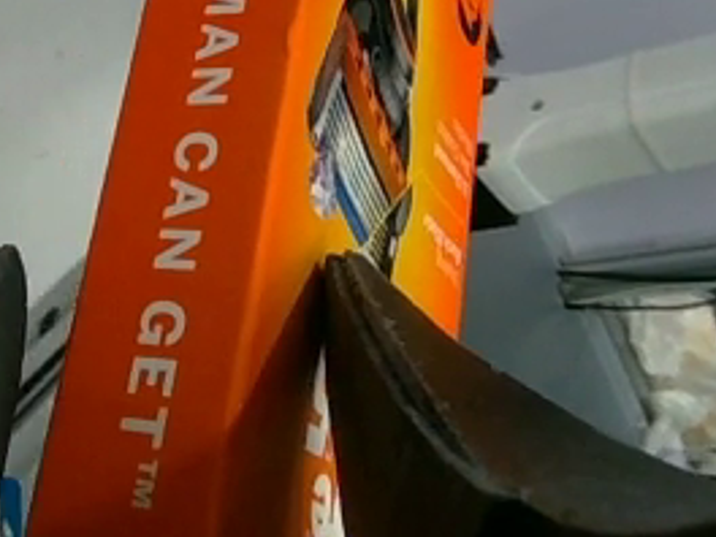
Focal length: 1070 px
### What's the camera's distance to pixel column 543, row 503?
~2.6 in

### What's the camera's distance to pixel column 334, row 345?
~5.1 in

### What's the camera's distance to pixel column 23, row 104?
~20.5 in

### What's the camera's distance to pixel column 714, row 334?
~46.5 in

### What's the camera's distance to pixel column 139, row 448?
~4.4 in

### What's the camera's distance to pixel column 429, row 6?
~7.4 in

